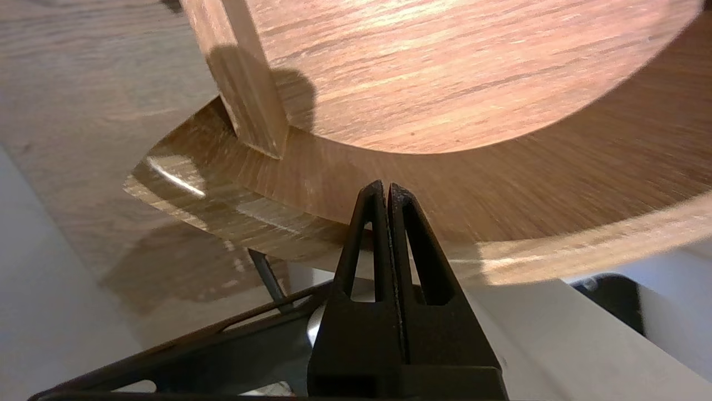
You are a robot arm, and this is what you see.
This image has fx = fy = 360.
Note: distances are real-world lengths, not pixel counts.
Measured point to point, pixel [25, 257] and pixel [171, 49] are 0.478 meters apart.
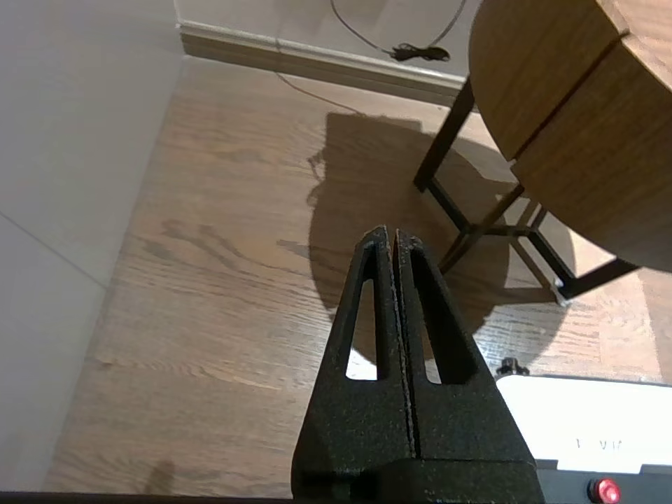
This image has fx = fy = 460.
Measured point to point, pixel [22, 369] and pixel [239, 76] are 0.754 meters apart.
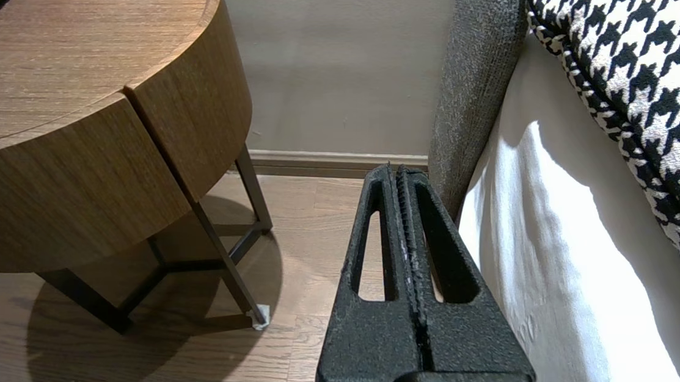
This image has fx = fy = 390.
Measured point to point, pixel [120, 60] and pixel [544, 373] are 0.415 meters apart.
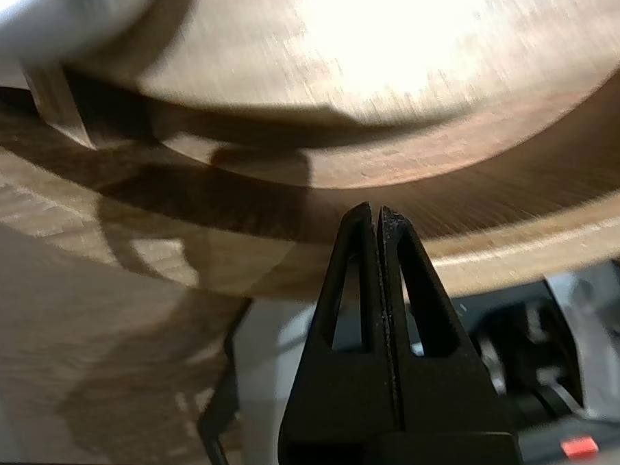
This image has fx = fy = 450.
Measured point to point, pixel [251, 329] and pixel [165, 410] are 0.480 meters apart.
